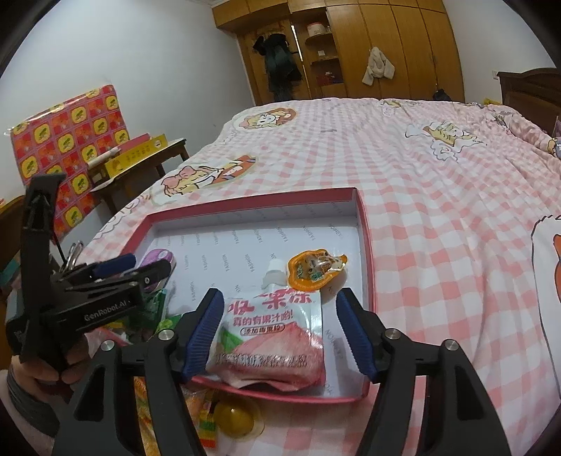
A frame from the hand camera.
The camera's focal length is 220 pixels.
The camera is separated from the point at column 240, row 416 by 9.7 centimetres.
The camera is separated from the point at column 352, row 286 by 15.7 centimetres.
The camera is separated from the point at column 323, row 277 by 15.1 centimetres.
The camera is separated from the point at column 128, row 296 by 11.7 centimetres.
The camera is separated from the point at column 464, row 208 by 18.1 centimetres.
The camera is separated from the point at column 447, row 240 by 15.8 centimetres.
